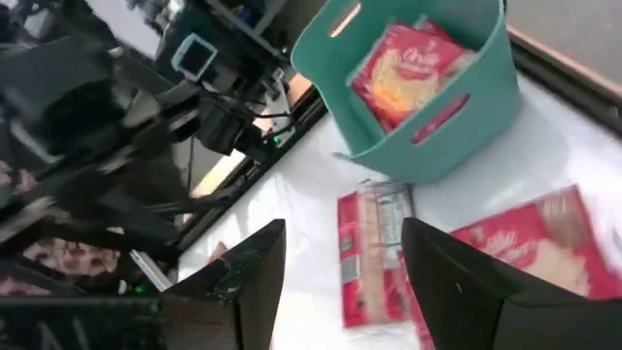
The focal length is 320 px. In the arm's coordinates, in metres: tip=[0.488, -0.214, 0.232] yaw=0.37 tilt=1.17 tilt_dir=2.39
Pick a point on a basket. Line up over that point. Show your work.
Basket: pixel (327, 56)
Where the gripper would land: (534, 323)
Offset right in the image ≈ -0.114 m
Offset up in the image ≈ 0.359 m
Image right, in the arm's axes = (cos(yaw), sin(yaw)) = (cos(0.37), sin(0.37)) = (0.932, 0.362)
Image up, in the arm's axes = (-sin(yaw), cos(yaw)) = (-0.362, 0.932)
Move = offset right × image right + offset up × image up = -0.114 × (0.932, 0.362) + 0.359 × (-0.362, 0.932) = (-0.236, 0.293) m
New position = tip + move = (0.488, -0.214) + (-0.236, 0.293) = (0.252, 0.079) m
Length of the move = √((-0.236)² + 0.293²) = 0.376 m
Lined up before the move (within 0.02 m)? 0.376 ≥ 0.02, so no
